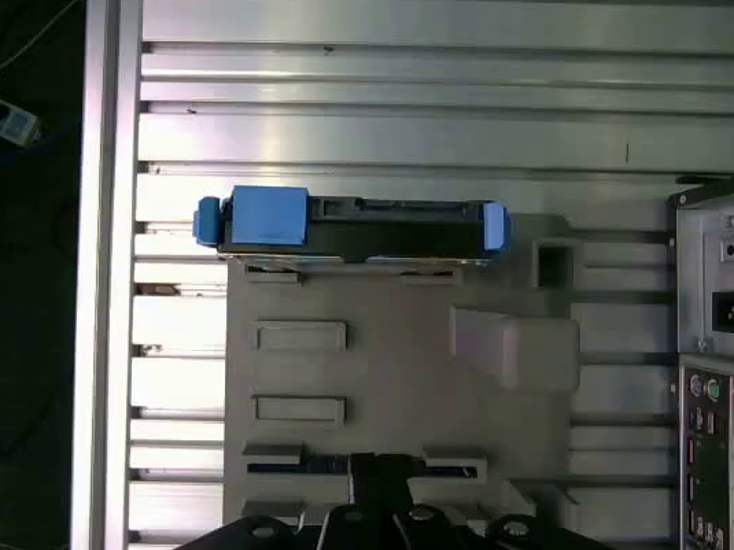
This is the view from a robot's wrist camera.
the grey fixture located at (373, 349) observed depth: 34.0 centimeters
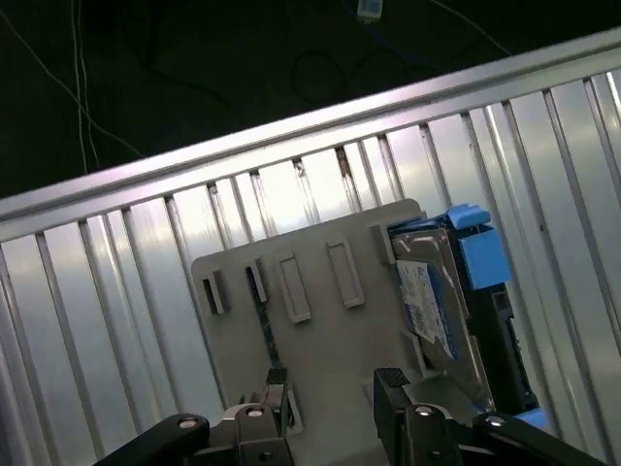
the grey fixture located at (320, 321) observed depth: 33.2 centimeters
